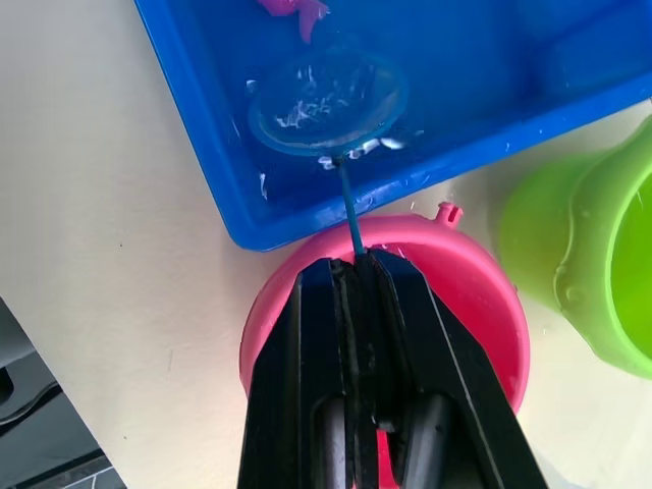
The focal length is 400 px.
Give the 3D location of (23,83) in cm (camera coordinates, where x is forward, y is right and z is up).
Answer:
(19.5, -14.8, 7.8)

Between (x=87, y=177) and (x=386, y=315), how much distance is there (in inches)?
7.68

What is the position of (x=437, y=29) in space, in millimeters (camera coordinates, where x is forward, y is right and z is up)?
(214, 61, 115)

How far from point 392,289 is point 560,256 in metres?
0.14

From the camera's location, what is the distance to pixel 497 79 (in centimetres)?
22.2

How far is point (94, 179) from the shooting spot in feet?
0.67

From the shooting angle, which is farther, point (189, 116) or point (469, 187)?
point (469, 187)

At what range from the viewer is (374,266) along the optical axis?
0.08 m

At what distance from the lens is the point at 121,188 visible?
20.7cm

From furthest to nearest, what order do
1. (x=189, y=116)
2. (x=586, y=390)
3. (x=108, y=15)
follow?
1. (x=586, y=390)
2. (x=108, y=15)
3. (x=189, y=116)

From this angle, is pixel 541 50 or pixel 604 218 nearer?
pixel 604 218

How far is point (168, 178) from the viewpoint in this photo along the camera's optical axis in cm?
20.9

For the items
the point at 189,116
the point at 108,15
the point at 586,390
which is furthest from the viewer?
the point at 586,390

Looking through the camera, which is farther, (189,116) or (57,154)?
(57,154)

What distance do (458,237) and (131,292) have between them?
0.17m

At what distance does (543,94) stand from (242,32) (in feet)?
0.54

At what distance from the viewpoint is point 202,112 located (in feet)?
0.47

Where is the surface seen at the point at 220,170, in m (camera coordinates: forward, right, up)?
(0.145, -0.038, 0.026)

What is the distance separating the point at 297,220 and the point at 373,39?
0.12 meters

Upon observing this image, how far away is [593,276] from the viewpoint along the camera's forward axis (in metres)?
0.16

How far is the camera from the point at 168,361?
8.76 inches

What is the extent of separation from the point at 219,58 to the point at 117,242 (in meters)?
0.11

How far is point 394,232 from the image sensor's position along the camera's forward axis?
0.485ft
